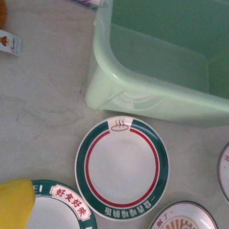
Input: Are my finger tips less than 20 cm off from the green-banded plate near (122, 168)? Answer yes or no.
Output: no
